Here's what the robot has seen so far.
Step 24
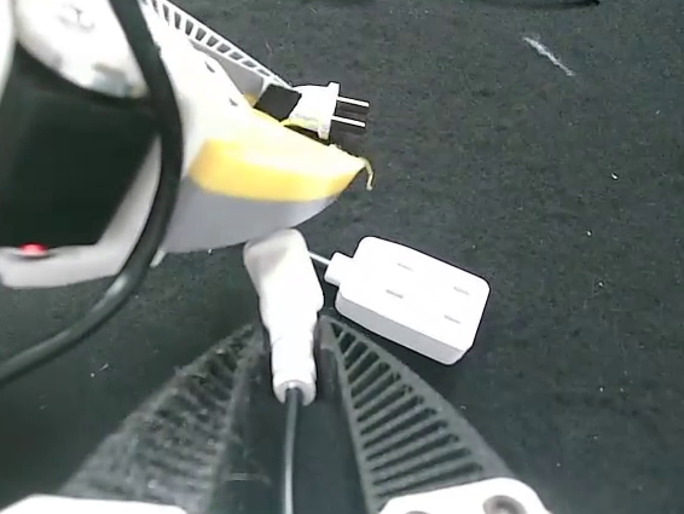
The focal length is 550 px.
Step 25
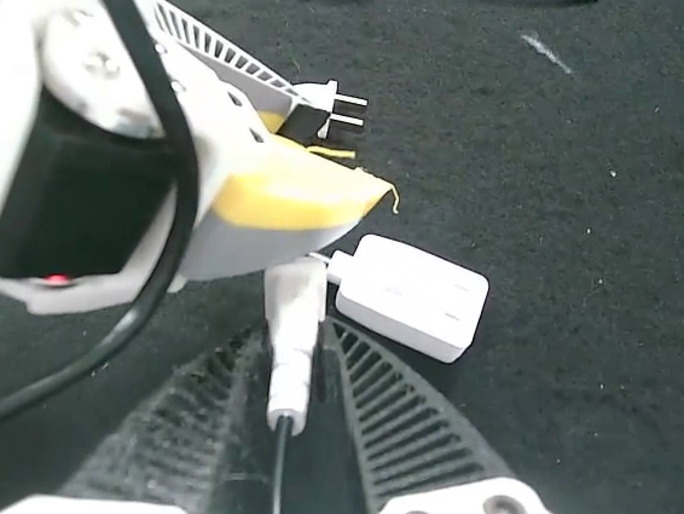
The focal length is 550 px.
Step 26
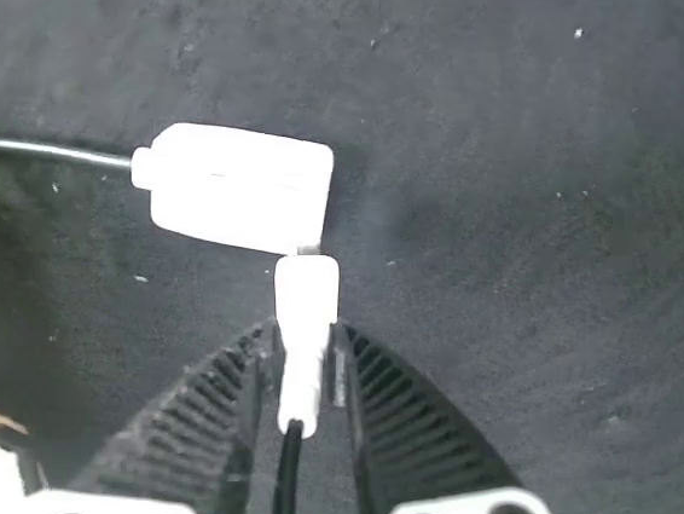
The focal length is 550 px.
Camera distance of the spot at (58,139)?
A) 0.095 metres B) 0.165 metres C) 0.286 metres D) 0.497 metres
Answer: B)
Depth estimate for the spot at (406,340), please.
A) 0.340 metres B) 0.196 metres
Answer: B)
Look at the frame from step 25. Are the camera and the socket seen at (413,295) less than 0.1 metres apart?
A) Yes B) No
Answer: B)
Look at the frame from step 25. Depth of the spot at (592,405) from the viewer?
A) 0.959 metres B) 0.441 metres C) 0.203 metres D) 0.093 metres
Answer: C)
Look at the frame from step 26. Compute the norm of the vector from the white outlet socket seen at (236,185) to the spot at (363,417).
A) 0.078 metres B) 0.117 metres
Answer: A)
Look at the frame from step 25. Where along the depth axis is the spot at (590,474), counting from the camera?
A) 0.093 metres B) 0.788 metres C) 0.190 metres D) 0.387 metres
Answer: C)
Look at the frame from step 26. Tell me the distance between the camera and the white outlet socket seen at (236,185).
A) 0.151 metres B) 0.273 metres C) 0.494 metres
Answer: A)
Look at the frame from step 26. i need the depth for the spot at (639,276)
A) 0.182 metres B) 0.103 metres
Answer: A)
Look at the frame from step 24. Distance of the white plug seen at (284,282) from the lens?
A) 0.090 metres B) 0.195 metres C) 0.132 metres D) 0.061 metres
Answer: C)
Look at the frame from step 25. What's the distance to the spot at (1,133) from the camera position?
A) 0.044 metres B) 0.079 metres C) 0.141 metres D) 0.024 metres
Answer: B)
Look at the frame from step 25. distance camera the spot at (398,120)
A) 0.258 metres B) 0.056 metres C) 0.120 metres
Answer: A)
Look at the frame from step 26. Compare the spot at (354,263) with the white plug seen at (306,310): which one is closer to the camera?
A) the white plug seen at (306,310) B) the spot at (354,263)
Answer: A)
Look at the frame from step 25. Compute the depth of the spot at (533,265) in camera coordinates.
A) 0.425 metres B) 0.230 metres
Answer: B)
